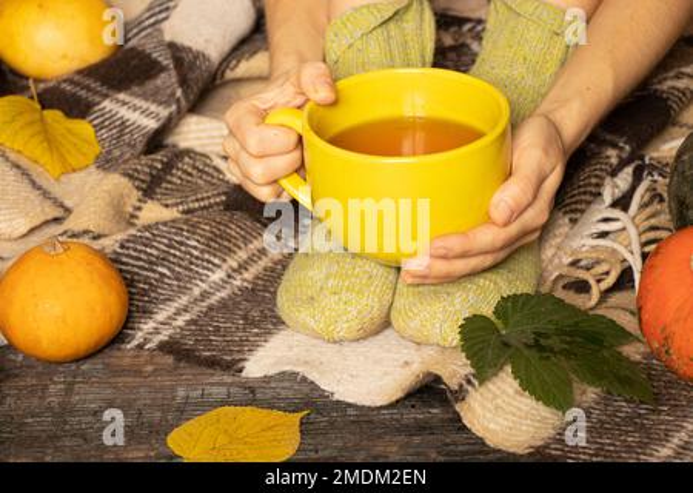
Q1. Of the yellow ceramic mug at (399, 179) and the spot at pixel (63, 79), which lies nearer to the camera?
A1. The yellow ceramic mug at (399, 179)

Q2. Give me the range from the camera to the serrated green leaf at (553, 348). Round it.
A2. 41 in

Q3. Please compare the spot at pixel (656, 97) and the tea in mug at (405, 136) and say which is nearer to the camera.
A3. The tea in mug at (405, 136)

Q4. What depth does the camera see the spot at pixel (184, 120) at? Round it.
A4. 54 in

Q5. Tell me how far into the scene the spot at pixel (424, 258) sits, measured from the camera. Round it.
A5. 41 in

